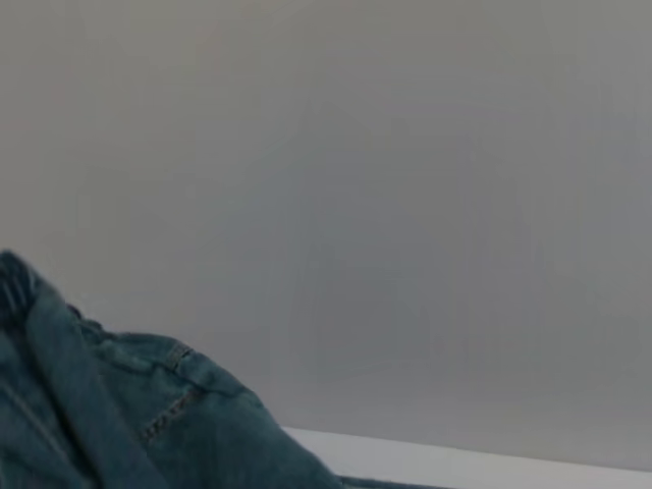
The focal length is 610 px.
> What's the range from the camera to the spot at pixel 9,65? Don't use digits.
Forty-four centimetres.
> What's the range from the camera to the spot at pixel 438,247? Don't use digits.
Forty centimetres.
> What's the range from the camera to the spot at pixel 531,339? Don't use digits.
Forty centimetres.
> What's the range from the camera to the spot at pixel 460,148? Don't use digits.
Thirty-eight centimetres.
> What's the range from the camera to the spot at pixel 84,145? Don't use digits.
Forty-five centimetres.
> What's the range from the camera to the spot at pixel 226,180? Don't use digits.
Forty-three centimetres.
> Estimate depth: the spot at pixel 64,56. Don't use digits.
Forty-three centimetres.
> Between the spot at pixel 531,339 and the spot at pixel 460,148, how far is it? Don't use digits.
Thirteen centimetres.
